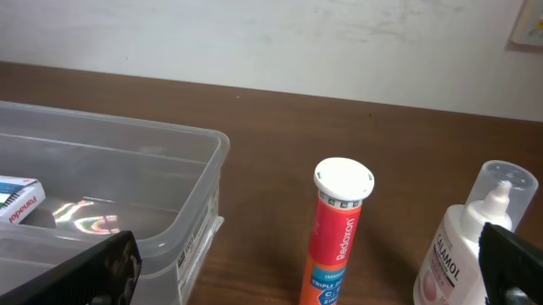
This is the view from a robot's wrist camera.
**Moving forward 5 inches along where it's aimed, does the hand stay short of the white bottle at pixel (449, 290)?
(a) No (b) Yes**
a

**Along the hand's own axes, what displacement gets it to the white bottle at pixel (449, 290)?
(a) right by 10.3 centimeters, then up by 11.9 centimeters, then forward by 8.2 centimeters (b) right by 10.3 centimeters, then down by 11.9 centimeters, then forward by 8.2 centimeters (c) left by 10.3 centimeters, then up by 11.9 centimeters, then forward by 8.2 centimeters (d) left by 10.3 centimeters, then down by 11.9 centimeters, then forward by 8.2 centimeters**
b

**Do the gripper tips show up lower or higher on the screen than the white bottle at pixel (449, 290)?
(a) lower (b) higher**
b

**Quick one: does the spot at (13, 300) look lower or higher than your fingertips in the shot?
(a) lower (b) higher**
a

